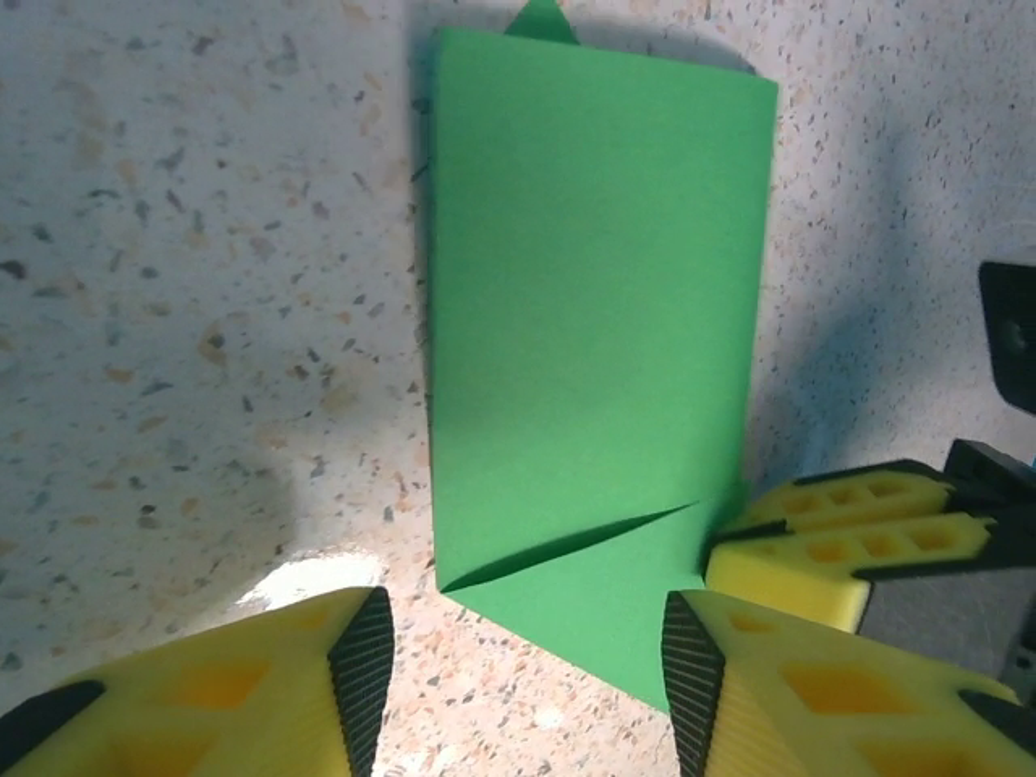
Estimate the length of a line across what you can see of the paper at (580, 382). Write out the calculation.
Actual size ≈ 13.1 cm
Edge pixels: (557, 653), (610, 52)
Size in the image = √((610 - 557)² + (653 - 52)²) = 603 px
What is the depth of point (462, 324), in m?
0.110
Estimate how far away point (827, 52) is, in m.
0.165
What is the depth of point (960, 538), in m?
0.145
